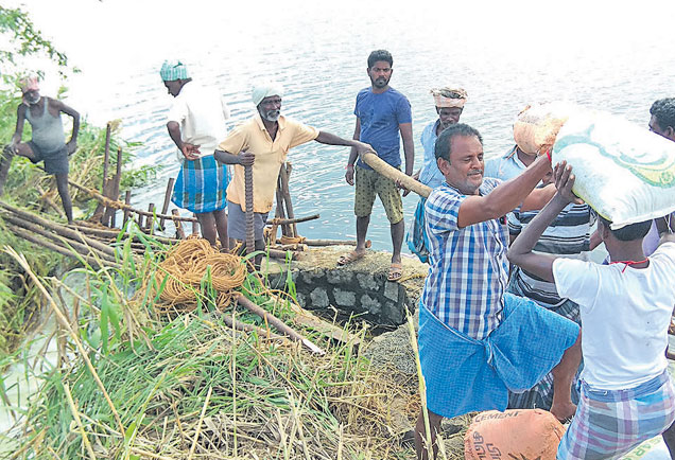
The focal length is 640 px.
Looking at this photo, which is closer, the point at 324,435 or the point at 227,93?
the point at 324,435

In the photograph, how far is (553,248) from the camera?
10.5ft

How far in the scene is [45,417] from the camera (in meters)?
2.96

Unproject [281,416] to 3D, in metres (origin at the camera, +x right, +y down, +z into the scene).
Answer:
(-0.25, 0.82, 2.87)

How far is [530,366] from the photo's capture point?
2733 millimetres

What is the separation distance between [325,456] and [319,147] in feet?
34.3

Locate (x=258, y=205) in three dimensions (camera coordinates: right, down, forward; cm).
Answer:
(-57, -18, 462)

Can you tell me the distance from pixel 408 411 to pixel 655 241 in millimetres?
1737

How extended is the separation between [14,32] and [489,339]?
807 centimetres

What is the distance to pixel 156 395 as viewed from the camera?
2883 mm

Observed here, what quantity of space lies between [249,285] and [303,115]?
999cm

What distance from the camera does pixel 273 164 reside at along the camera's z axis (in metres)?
4.56

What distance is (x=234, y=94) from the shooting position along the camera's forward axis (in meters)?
15.8

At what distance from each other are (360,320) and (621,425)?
11.5 feet

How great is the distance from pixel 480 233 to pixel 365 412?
4.24ft

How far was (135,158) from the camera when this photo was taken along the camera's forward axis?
1226cm

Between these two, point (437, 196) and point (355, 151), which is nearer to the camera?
point (437, 196)

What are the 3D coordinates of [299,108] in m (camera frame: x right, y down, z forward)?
(-0.83, -2.70, 14.14)

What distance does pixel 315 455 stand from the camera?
8.90 feet

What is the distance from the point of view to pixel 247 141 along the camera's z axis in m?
4.44

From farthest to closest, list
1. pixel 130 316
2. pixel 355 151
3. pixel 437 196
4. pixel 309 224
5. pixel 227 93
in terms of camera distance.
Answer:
pixel 227 93 > pixel 309 224 > pixel 355 151 > pixel 130 316 > pixel 437 196

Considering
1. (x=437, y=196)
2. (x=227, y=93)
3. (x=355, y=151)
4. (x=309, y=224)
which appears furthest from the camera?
(x=227, y=93)

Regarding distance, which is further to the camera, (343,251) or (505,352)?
(343,251)
